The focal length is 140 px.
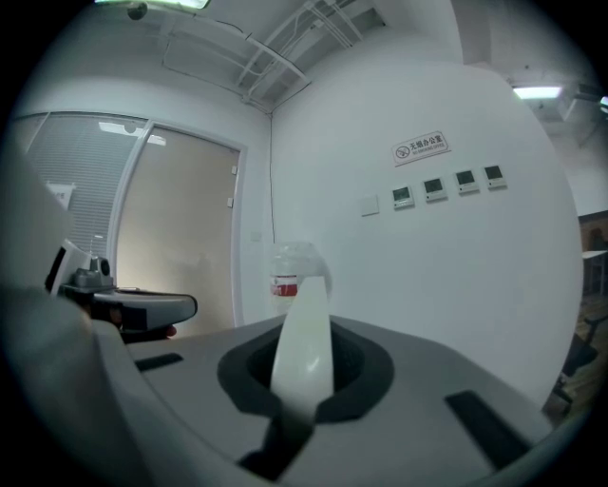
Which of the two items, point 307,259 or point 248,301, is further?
point 248,301

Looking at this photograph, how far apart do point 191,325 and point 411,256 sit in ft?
4.76

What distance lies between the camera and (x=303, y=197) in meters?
0.95

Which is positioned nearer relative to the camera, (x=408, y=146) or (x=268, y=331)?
(x=268, y=331)

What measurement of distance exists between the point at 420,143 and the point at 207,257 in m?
1.50

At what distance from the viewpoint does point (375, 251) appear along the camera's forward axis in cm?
59.8

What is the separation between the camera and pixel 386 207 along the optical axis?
1.884 ft

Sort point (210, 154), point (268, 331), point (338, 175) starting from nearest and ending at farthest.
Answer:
point (268, 331)
point (338, 175)
point (210, 154)

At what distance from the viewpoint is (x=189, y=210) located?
36.85 inches

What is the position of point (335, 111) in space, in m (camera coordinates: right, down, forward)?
(0.205, -0.932, 0.793)

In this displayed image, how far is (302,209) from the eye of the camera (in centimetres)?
95.3

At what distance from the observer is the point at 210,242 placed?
1023mm

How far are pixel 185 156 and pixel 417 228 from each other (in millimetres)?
1722

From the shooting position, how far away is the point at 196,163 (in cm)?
98.2

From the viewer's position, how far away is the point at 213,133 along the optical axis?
1.05 m

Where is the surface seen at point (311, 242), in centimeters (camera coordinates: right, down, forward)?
(2.6, -0.5, 87.8)

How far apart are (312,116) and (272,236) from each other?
1.08m
